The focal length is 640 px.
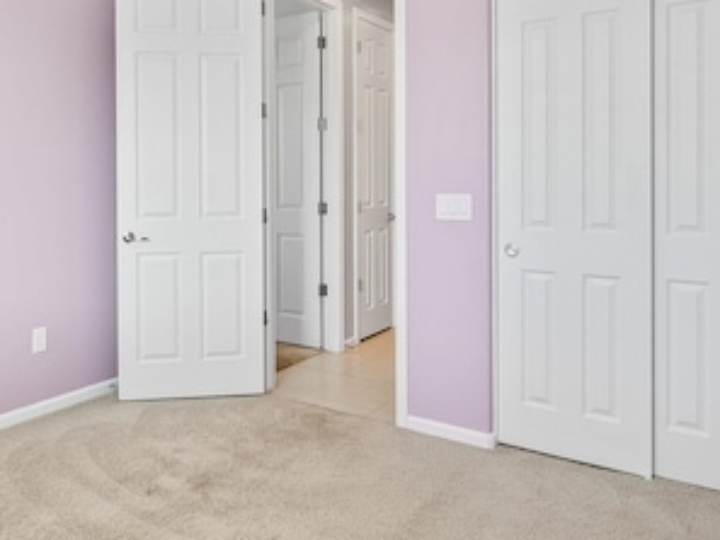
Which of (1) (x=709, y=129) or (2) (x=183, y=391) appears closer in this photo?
(1) (x=709, y=129)

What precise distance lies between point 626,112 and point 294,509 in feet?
6.46

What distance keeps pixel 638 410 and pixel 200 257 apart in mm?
2146

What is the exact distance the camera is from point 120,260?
3.31 m

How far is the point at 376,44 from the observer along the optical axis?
190 inches

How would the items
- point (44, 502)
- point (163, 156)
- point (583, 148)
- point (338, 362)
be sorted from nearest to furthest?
point (44, 502), point (583, 148), point (163, 156), point (338, 362)

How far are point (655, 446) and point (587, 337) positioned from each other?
0.46 metres

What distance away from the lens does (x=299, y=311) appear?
4.70 metres

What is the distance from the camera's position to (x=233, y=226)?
135 inches

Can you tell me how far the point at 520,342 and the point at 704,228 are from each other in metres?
0.83

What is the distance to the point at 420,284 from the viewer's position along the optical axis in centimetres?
309

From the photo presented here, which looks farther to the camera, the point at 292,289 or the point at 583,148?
the point at 292,289

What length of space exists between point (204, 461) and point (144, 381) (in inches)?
34.8

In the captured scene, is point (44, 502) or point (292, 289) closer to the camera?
point (44, 502)

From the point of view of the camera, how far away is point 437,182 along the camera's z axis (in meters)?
3.01

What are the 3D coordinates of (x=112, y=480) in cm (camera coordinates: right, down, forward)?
(-99, 83, 249)

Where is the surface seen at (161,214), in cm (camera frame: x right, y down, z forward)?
(-110, -31, 333)

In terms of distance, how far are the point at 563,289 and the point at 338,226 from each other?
6.39 feet

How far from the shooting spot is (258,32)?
10.9 ft

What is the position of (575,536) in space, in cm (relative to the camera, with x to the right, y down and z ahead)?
(67, 85, 231)

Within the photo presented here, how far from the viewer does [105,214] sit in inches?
134

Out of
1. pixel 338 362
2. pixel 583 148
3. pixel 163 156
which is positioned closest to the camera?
pixel 583 148

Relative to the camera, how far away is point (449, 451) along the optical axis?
296cm
